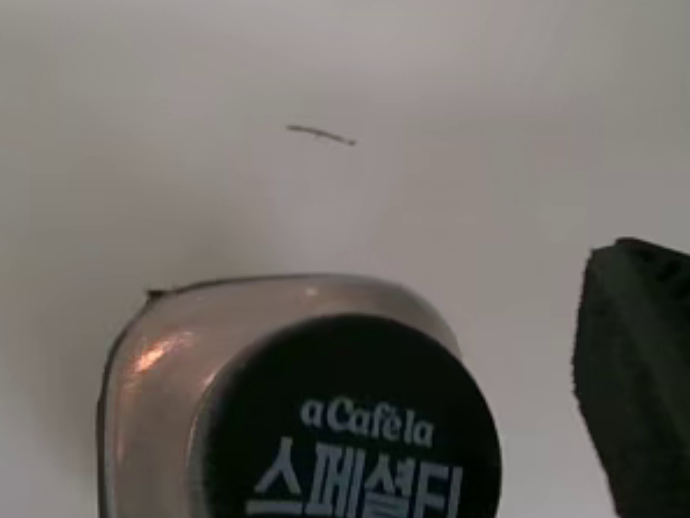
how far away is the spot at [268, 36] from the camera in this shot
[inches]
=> Roughly 11.8 inches
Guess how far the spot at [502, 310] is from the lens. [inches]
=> Roughly 11.8 inches
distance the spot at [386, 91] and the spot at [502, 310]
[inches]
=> Roughly 3.3 inches
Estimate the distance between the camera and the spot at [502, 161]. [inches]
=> Roughly 12.2 inches
